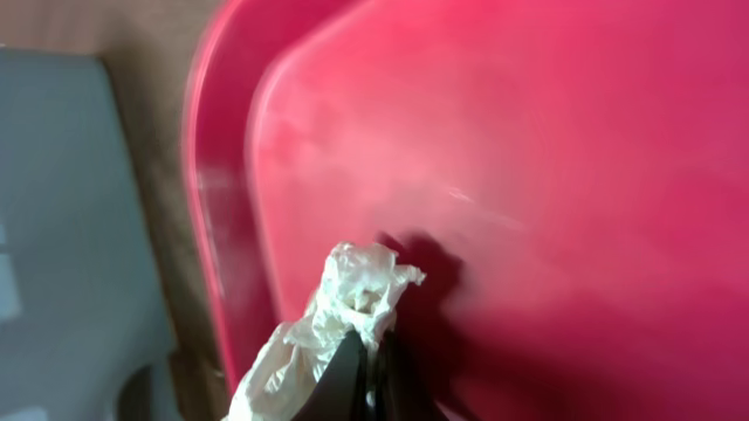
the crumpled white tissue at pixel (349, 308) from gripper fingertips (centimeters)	1.9
